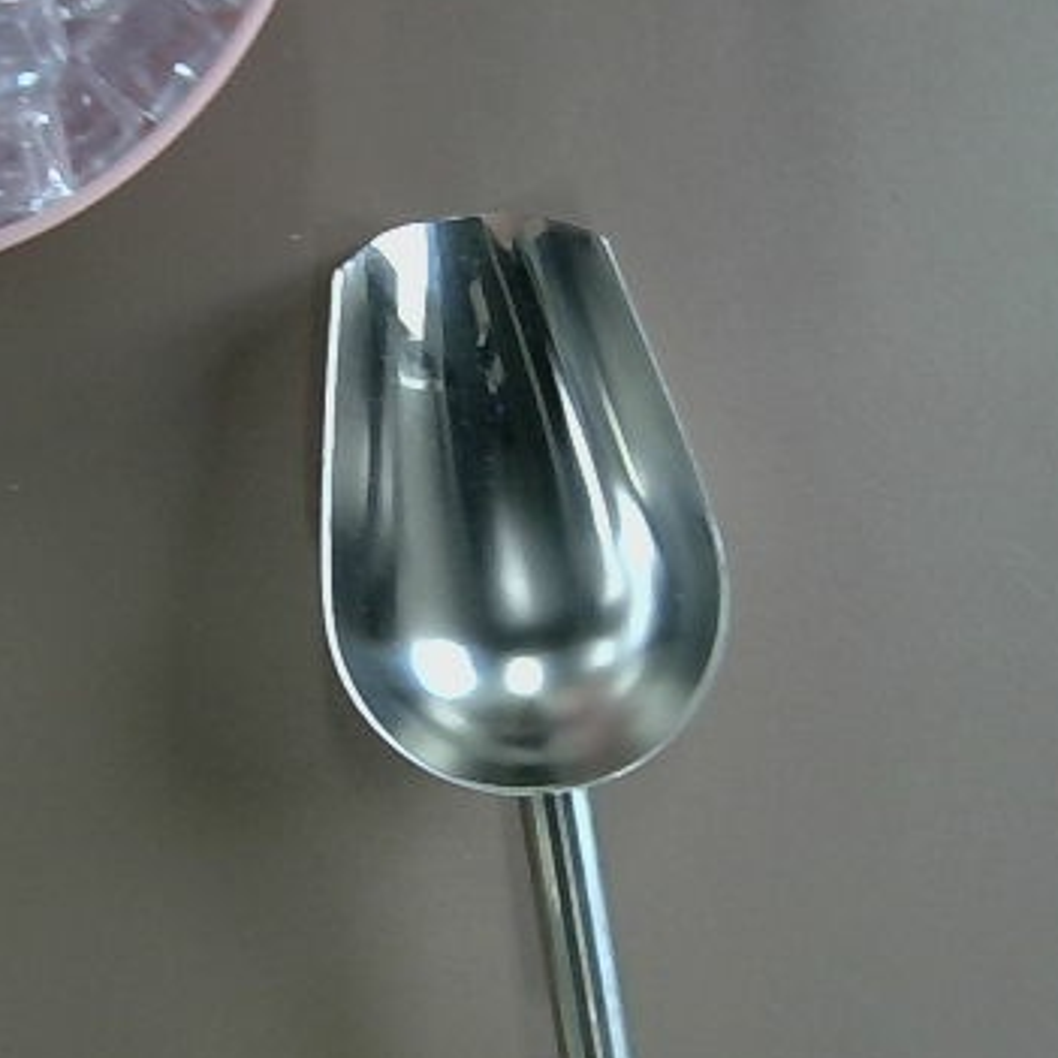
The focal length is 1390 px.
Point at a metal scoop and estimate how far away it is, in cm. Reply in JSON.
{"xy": [522, 541], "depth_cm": 35.4}
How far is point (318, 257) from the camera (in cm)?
36.9
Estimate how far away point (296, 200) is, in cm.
36.8
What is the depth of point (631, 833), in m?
0.386
